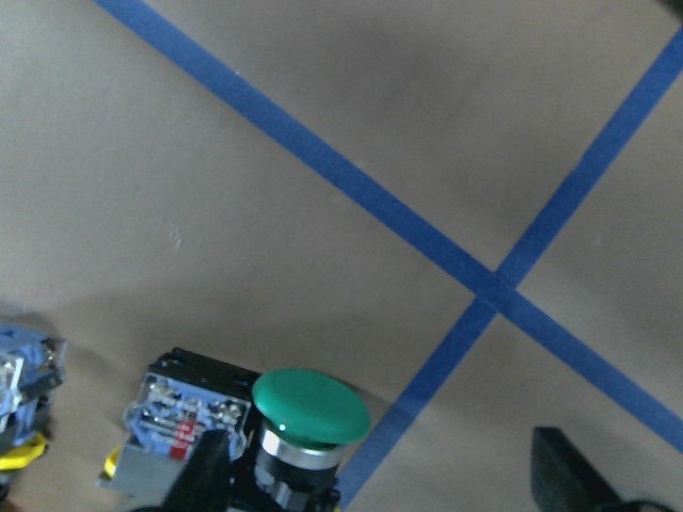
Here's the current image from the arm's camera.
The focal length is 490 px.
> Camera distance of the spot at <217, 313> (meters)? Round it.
About 0.17 m from the camera.
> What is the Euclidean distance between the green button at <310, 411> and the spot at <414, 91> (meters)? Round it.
Estimated: 0.11 m.
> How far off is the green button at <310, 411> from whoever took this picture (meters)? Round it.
Roughly 0.14 m from the viewpoint.
